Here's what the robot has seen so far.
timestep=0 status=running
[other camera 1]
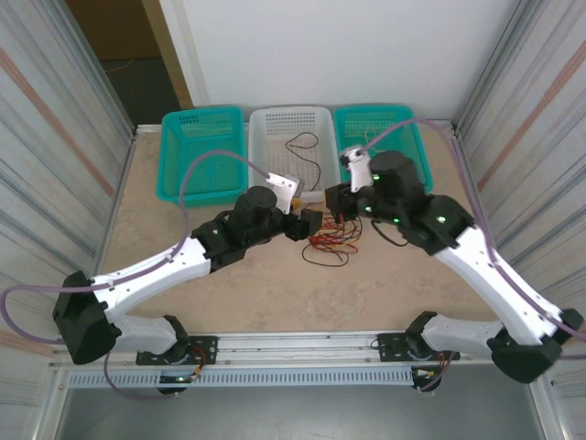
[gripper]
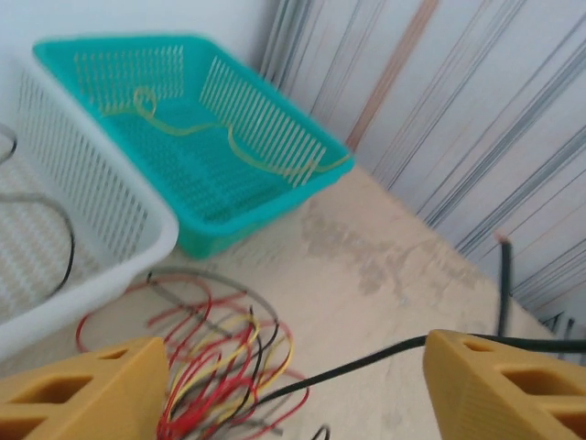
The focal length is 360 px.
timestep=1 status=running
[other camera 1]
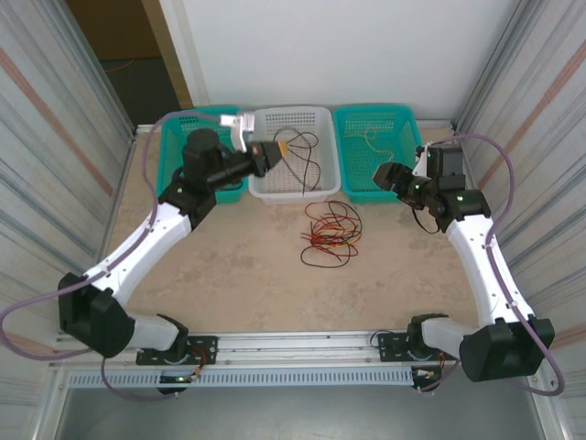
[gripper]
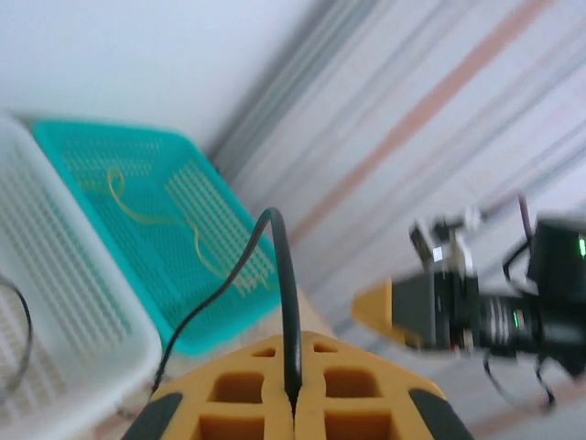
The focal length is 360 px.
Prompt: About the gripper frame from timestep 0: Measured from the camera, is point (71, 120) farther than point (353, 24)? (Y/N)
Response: N.

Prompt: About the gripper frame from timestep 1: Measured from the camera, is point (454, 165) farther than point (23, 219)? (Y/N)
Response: Y.

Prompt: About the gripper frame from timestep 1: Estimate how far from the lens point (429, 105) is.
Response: 66.0 centimeters.

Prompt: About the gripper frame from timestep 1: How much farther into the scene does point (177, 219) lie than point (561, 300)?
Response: 33.9 centimeters.

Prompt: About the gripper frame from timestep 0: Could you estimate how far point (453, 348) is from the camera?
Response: 7.8 centimeters.

